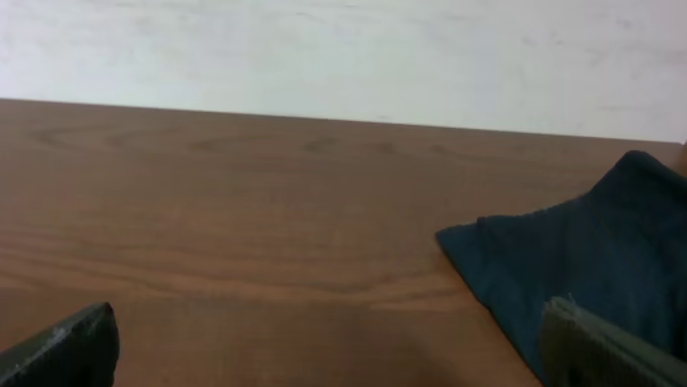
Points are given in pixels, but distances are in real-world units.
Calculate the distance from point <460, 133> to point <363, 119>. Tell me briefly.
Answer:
14 cm
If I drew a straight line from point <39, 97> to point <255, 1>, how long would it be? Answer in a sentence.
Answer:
I'd say 34 cm.
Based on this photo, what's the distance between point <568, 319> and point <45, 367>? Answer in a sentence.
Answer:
My estimate is 10 cm.
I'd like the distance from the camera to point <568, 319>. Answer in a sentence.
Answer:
I'd say 9 cm.
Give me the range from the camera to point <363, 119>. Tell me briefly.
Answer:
Around 61 cm.
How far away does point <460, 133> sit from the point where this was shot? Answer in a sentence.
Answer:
That's 61 cm.
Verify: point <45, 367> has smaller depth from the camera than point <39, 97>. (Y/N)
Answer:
Y
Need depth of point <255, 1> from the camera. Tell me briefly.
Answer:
Roughly 52 cm.
